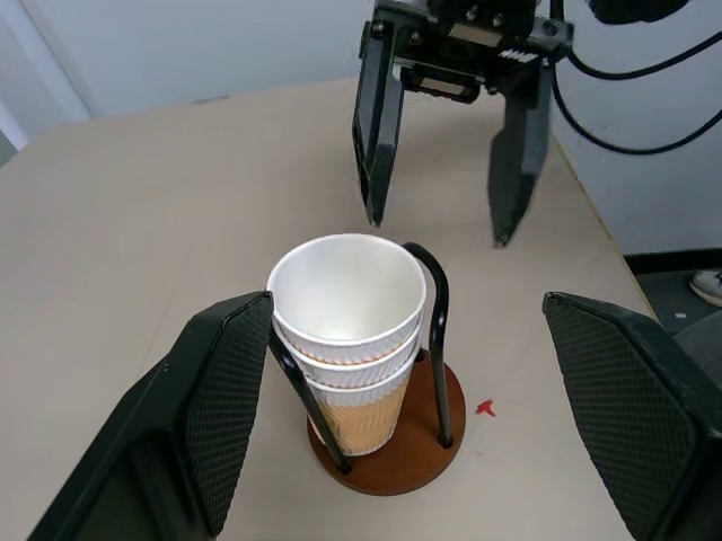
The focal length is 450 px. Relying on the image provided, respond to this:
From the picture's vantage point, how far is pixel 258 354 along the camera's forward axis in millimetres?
94

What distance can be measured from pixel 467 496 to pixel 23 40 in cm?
101.4

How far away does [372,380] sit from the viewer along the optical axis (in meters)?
0.200

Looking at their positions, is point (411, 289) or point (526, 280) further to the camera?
point (526, 280)

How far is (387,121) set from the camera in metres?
0.165

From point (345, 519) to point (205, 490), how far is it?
0.221 meters

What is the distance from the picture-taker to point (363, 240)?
0.724ft

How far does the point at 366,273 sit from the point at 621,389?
0.553 ft

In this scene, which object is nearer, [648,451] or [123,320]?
[648,451]

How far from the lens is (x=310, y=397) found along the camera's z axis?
20.3cm

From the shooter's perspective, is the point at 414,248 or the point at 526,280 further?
the point at 526,280

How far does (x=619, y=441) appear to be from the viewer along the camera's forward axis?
75mm

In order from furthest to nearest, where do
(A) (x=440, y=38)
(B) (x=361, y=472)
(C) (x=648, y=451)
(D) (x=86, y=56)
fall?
(D) (x=86, y=56) → (B) (x=361, y=472) → (A) (x=440, y=38) → (C) (x=648, y=451)

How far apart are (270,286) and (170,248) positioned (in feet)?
0.994

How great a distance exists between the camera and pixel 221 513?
0.072m

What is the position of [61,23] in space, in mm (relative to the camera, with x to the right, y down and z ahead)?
(-524, -437, 765)

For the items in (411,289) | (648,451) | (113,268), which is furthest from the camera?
(113,268)

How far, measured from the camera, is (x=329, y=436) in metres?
0.229

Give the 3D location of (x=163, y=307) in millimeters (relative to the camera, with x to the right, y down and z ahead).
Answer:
(-180, 32, 401)

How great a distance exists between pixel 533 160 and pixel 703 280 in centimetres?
118.1

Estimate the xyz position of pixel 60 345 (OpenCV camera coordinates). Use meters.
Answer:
(-0.269, 0.066, 0.392)

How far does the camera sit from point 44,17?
0.760 metres
